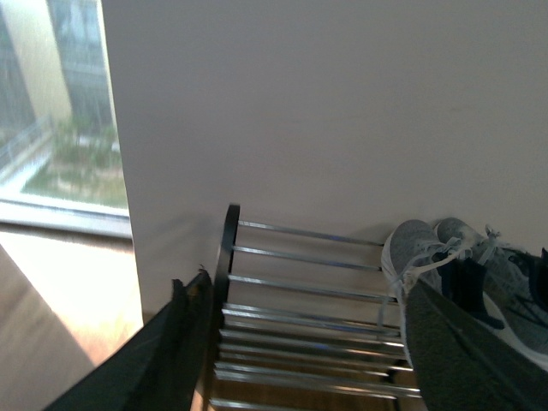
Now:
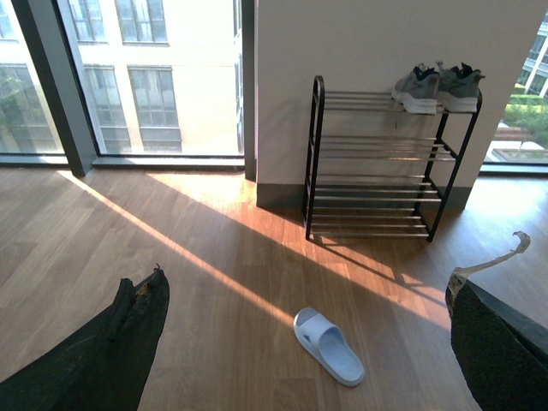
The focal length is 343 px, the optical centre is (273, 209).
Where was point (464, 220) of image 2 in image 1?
hidden
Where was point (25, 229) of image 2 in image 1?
out of view
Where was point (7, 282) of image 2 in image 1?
out of view
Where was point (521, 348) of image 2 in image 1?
on the gripper
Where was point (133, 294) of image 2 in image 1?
on the gripper
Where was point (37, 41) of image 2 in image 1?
out of view
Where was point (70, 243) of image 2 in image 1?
out of view
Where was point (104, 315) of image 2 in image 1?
on the gripper
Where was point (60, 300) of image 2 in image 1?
out of view
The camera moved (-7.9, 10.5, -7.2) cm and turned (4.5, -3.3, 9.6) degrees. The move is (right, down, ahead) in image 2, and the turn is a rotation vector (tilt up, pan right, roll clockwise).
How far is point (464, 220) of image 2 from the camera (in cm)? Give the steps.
In image 1: hidden, so can't triangulate
Depth by eye ≈ 128.1 cm
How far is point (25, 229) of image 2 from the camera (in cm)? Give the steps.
In image 1: out of view, so can't triangulate
Depth by eye ≈ 124.5 cm
